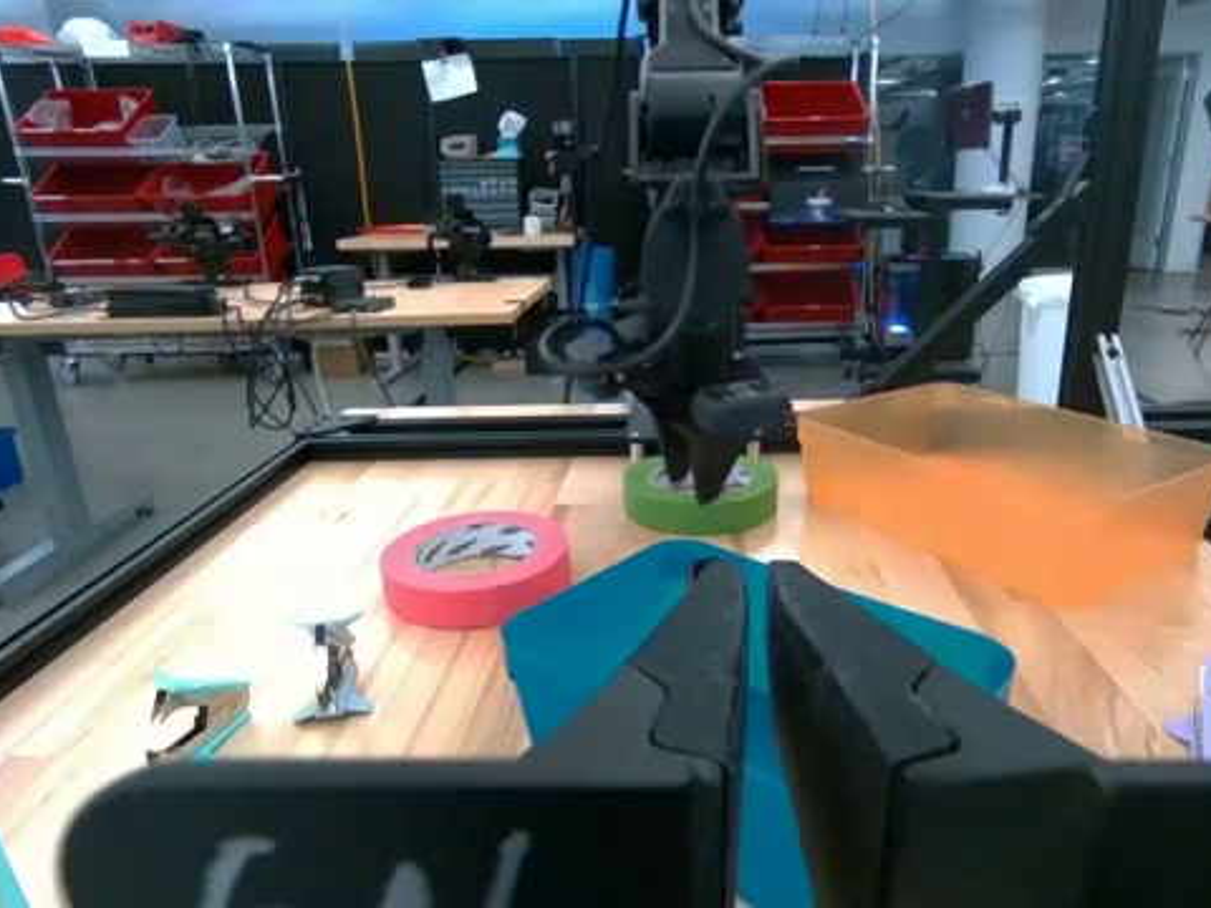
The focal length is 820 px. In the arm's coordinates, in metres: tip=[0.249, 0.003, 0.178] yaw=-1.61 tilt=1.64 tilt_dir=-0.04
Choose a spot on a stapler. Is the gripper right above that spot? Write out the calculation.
Stapler: at (187, 735)
Where the gripper would land: below the image
Error right in the image ≈ -0.248 m
Error up in the image ≈ 0.232 m
Image right, in the arm's axes = (cos(yaw), sin(yaw)) = (cos(-1.61), sin(-1.61)) = (-0.039, -0.999)
Image up, in the arm's axes = (-sin(yaw), cos(yaw)) = (0.999, -0.039)
Move = error right * image right + error up * image up = -0.248 * (-0.039, -0.999) + 0.232 * (0.999, -0.039) = (0.241, 0.239) m
Goal = tip + move = (0.249, 0.003) + (0.241, 0.239) = (0.490, 0.242) m
Length of the move = sqrt(0.241^2 + 0.239^2) = 0.339 m
Lined up (within 0.02 m)? 0.339 >= 0.02, so no
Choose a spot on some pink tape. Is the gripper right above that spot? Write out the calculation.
Pink tape: at (435, 601)
Where the gripper would land: below the image
Error right in the image ≈ -0.156 m
Error up in the image ≈ 0.329 m
Image right, in the arm's axes = (cos(yaw), sin(yaw)) = (cos(-1.61), sin(-1.61)) = (-0.039, -0.999)
Image up, in the arm's axes = (-sin(yaw), cos(yaw)) = (0.999, -0.039)
Move = error right * image right + error up * image up = -0.156 * (-0.039, -0.999) + 0.329 * (0.999, -0.039) = (0.335, 0.143) m
Goal = tip + move = (0.249, 0.003) + (0.335, 0.143) = (0.584, 0.146) m
Length of the move = sqrt(0.335^2 + 0.143^2) = 0.364 m
Lined up (within 0.02 m)? 0.364 >= 0.02, so no
